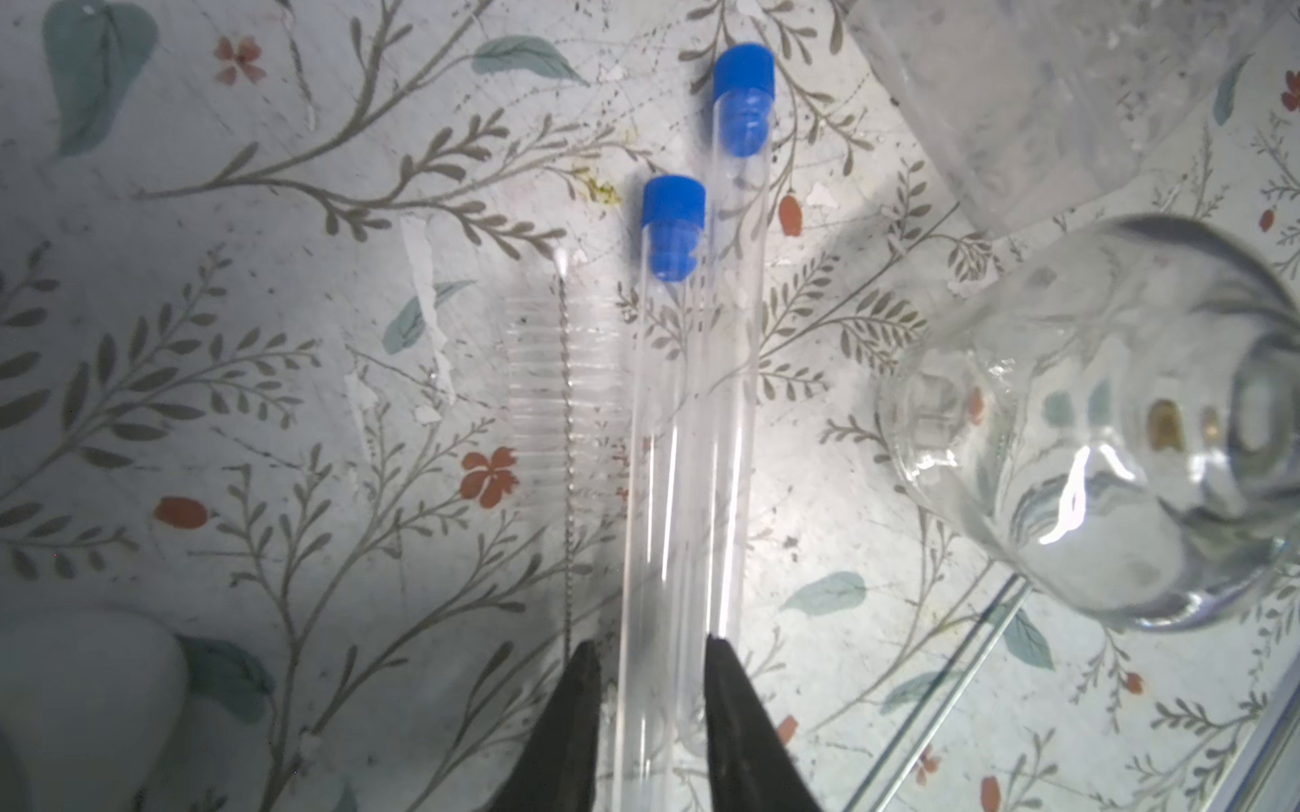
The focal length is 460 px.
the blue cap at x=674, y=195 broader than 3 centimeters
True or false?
false
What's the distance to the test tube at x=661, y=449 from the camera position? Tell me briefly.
Depth: 11.7 centimeters.
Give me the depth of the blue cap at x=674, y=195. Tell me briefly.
Somewhere near 10.5 centimeters.
